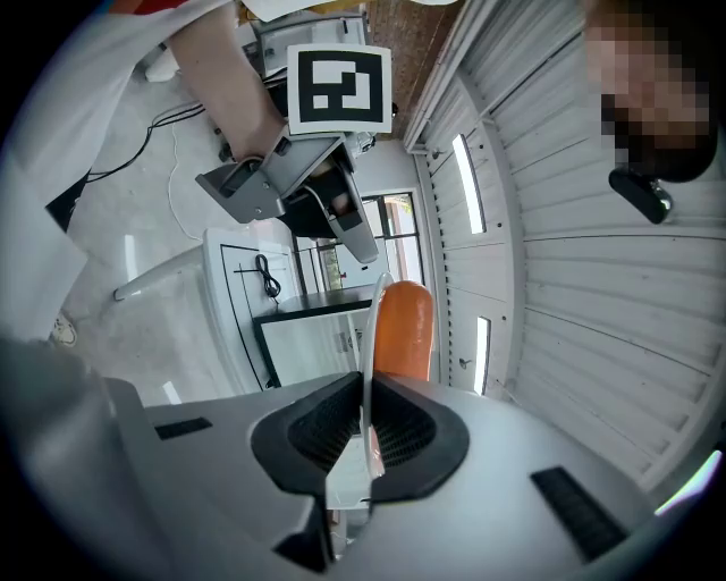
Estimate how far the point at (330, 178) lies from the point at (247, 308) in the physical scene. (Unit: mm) 492
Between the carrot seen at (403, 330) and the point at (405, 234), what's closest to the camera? carrot seen at (403, 330)
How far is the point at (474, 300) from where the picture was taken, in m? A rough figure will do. 2.41
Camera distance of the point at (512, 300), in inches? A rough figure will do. 58
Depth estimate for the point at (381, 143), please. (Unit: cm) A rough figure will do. 294
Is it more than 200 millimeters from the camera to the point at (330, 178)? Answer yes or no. No.
